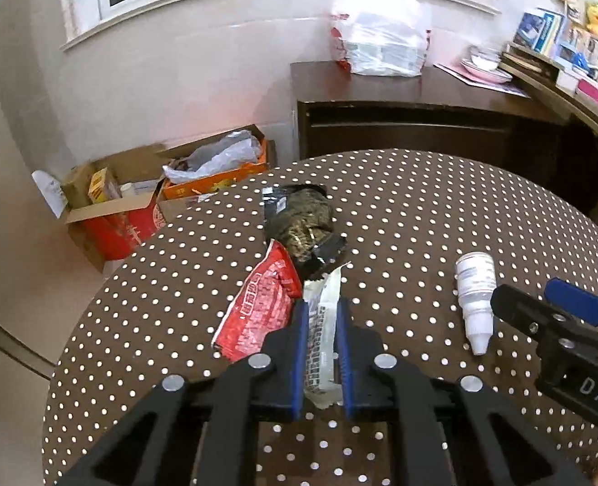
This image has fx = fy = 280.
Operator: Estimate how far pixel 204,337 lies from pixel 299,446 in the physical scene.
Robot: 0.083 m
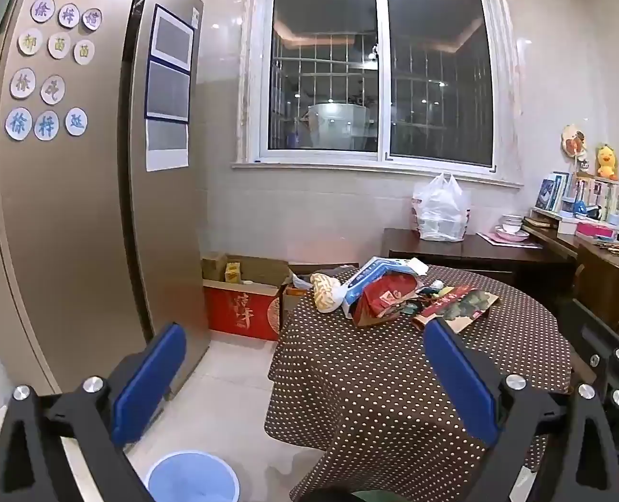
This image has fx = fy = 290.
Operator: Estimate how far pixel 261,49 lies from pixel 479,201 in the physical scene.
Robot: 1.473 m
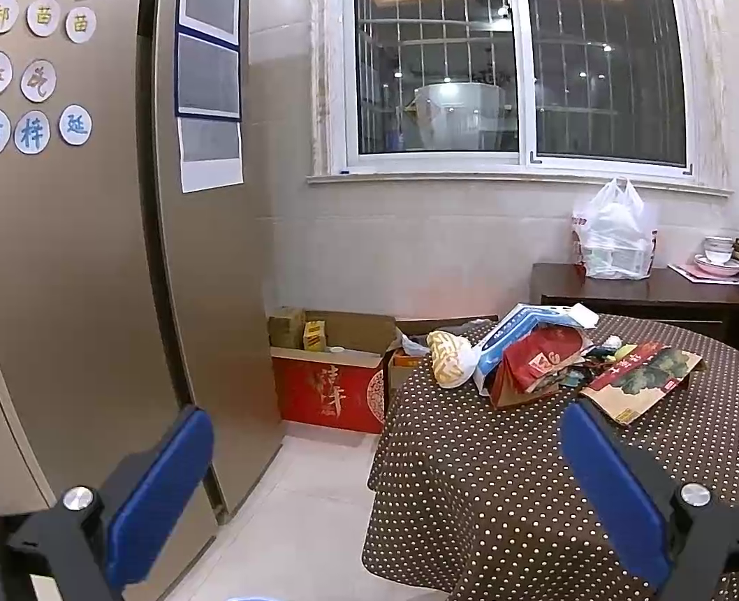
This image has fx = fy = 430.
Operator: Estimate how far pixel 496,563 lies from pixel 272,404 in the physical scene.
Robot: 1.199 m
